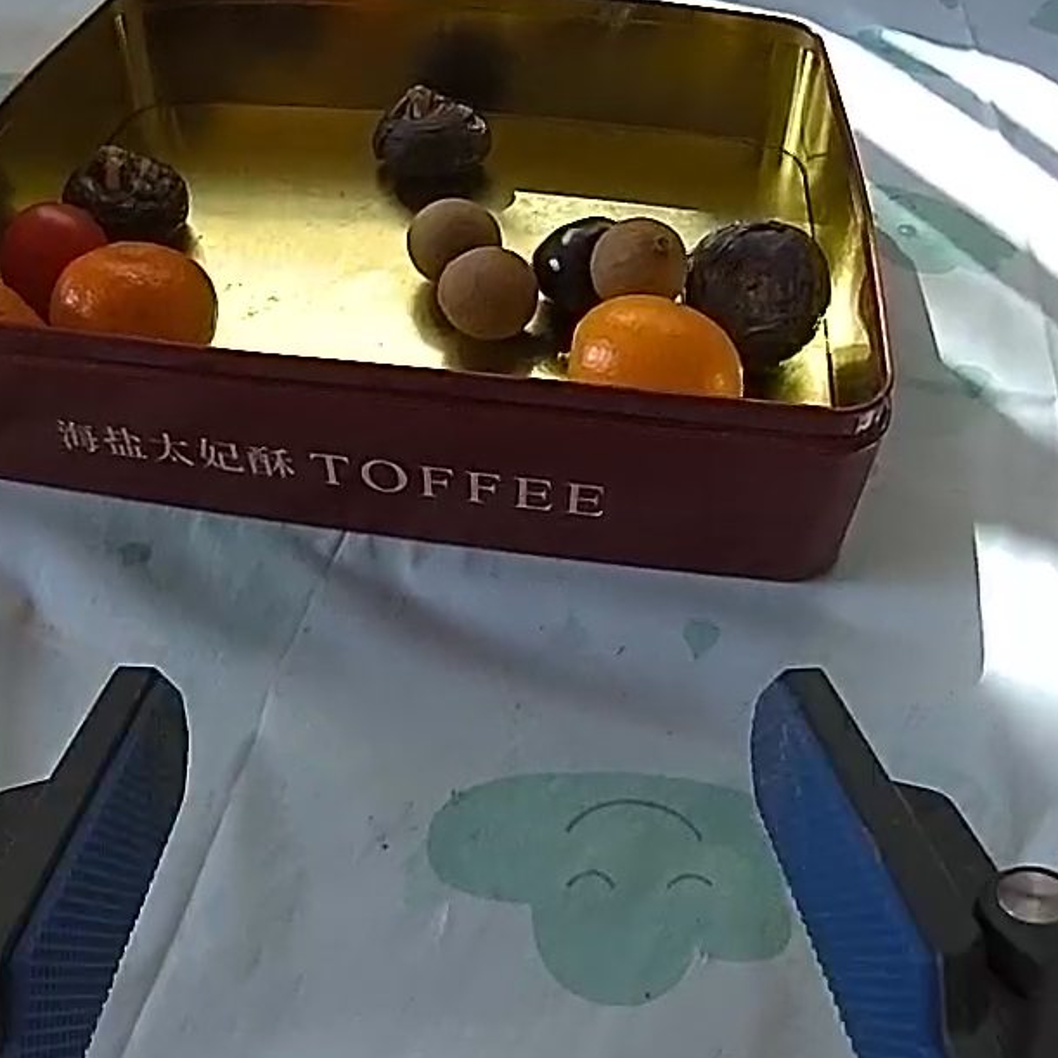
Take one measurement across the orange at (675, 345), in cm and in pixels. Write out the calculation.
Physical span ≈ 3.7 cm
Edge pixels: (574, 333), (736, 353)
Apparent span = sqrt((736 - 574)^2 + (353 - 333)^2) = 163 px
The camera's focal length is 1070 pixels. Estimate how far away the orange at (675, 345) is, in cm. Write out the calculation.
Distance from the camera = focal length * physical span / apparent span = 1070 * 3.7 / 163 = 24.3 cm
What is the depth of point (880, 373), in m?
0.199
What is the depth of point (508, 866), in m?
0.181
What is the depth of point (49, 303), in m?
0.273
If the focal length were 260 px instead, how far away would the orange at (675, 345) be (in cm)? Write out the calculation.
Distance from the camera = focal length * physical span / apparent span = 260 * 3.7 / 163 = 5.9 cm
